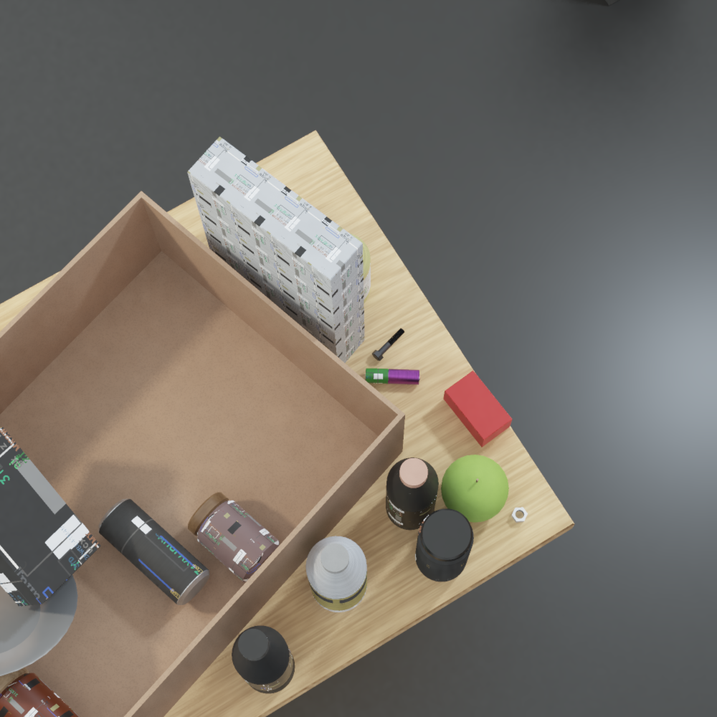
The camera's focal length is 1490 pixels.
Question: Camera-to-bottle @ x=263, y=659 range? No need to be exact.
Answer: 151 cm

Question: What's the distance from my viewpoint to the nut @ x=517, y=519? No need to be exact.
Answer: 175 cm

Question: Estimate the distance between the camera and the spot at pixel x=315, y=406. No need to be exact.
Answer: 180 cm

